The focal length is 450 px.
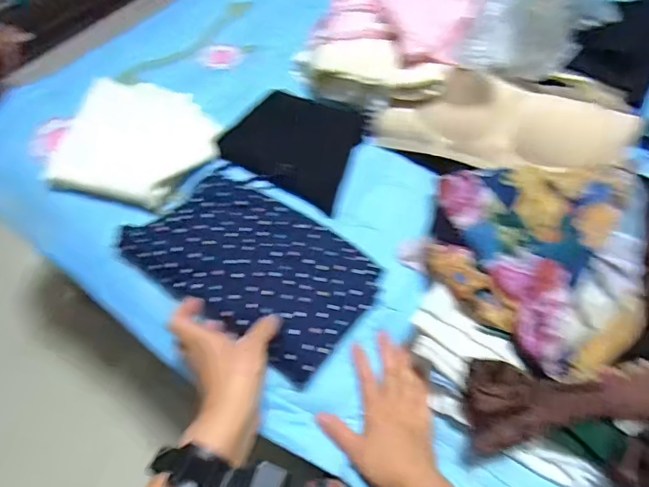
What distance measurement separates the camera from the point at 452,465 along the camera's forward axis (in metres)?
0.474

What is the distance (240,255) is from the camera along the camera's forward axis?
1.755 feet

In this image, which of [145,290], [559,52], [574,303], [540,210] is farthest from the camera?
[559,52]

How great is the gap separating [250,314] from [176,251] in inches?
4.79

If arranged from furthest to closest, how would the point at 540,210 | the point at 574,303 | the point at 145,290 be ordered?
1. the point at 145,290
2. the point at 540,210
3. the point at 574,303

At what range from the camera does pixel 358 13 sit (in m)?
0.672

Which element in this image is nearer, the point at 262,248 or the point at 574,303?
the point at 574,303

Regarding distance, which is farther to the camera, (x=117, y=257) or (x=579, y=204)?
(x=117, y=257)

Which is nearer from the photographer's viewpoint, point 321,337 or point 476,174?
point 321,337

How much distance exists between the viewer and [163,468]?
348 mm

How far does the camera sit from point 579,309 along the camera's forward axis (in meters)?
0.447

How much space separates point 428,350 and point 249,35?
678 millimetres

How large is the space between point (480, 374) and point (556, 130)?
0.348m

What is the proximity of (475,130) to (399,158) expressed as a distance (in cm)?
11.4

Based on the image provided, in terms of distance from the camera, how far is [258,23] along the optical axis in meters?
0.850

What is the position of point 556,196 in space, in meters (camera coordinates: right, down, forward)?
(0.265, -0.054, 0.515)

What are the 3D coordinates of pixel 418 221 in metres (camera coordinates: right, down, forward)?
(0.127, -0.030, 0.615)

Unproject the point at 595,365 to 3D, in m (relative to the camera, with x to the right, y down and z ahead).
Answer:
(0.260, 0.117, 0.434)

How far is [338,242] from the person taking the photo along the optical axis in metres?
0.559

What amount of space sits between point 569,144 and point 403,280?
0.285m

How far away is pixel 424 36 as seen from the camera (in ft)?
2.092

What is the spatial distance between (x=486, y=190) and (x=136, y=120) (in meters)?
0.472

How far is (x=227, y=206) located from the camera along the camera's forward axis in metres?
0.573
